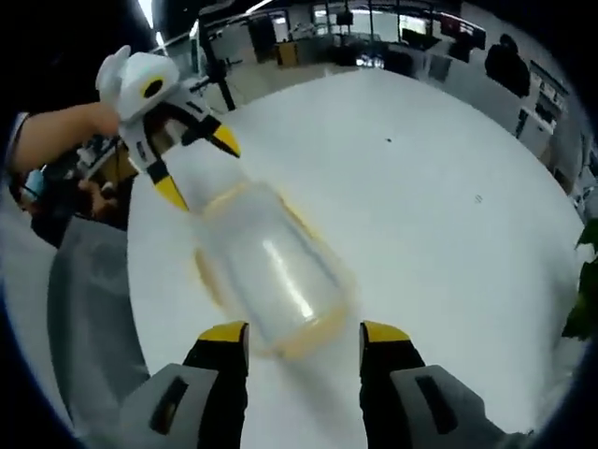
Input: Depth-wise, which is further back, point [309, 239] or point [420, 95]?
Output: point [420, 95]
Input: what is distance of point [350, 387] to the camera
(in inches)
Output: 6.1 in
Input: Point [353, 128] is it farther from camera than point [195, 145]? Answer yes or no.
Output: no
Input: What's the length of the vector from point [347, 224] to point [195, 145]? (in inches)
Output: 19.0 in
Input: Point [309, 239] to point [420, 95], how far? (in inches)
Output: 26.7 in
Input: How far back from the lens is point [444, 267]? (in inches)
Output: 8.0 in
